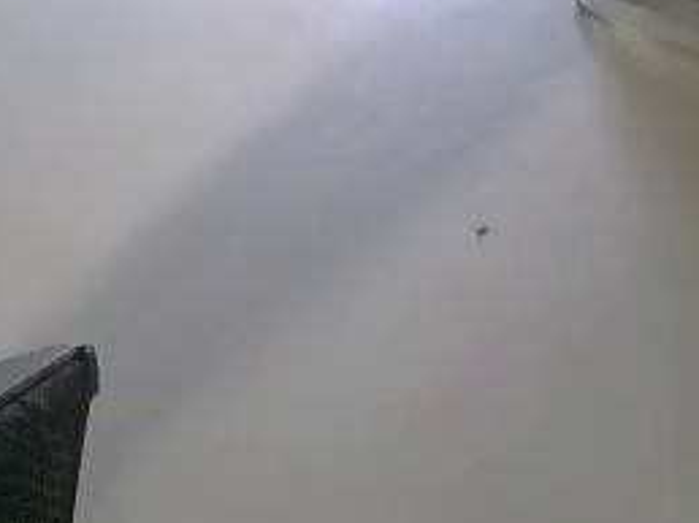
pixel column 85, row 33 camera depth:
46.3 cm
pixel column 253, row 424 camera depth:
28.3 cm
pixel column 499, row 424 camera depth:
25.7 cm
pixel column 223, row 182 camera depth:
36.0 cm
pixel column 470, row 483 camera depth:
24.8 cm
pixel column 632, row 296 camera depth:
27.2 cm
